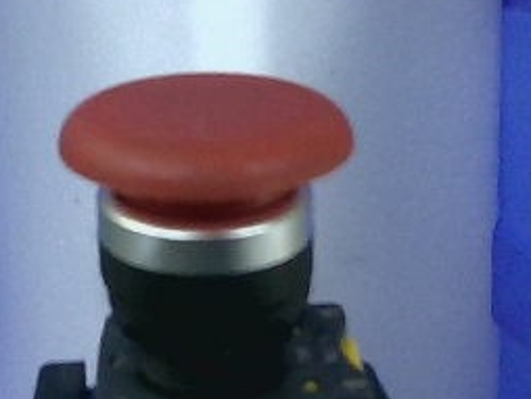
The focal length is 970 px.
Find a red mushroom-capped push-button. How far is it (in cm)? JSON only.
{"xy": [193, 149], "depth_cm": 13.0}
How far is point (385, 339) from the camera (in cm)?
32.5
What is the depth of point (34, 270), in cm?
31.3
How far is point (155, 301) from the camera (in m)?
0.133
